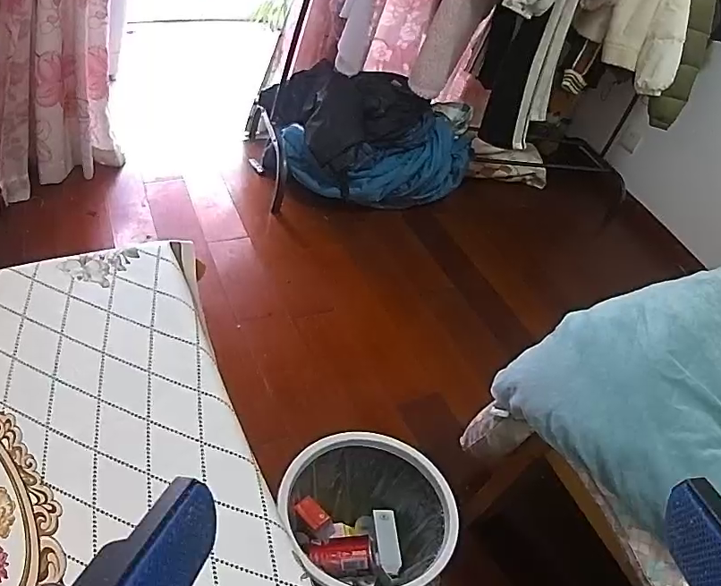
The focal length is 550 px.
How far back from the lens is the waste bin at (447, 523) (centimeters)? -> Approximately 69.4 cm.
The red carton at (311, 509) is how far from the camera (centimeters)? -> Approximately 74.7 cm.
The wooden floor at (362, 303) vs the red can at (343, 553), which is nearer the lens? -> The red can.
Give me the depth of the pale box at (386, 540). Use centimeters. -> Approximately 77.2 cm.
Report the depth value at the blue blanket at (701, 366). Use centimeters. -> Approximately 60.6 cm.
